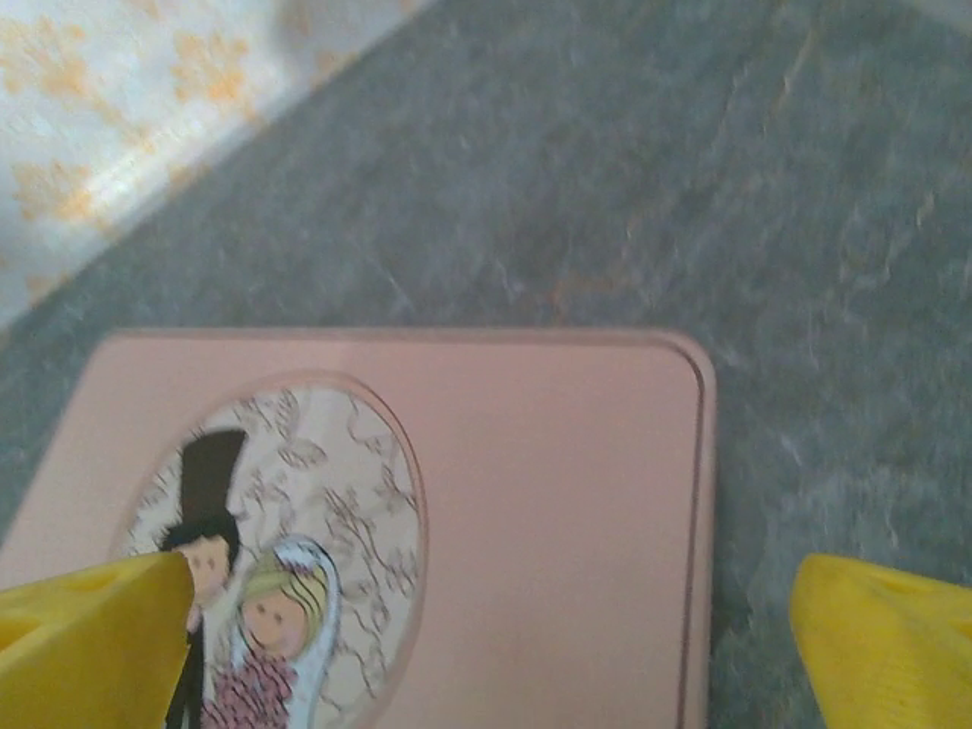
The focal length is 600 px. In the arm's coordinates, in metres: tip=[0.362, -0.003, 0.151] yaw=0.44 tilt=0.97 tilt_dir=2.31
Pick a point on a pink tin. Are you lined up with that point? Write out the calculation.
Pink tin: pixel (562, 517)
Where the gripper would land if lowered straight down: (583, 603)
Offset right in the image ~ -0.004 m
Offset up in the image ~ 0.020 m
Image right, in the arm's axes = (cos(yaw), sin(yaw)) = (cos(0.44), sin(0.44)) = (0.905, 0.426)
Image up, in the arm's axes = (-sin(yaw), cos(yaw)) = (-0.426, 0.905)
Move = offset right * image right + offset up * image up = -0.004 * (0.905, 0.426) + 0.020 * (-0.426, 0.905) = (-0.012, 0.016) m
Goal = tip + move = (0.362, -0.003) + (-0.012, 0.016) = (0.350, 0.013) m
Length of the move = sqrt((-0.012)**2 + 0.016**2) = 0.02000 m
Lined up (within 0.02 m)? 0.02000 >= 0.02, so no
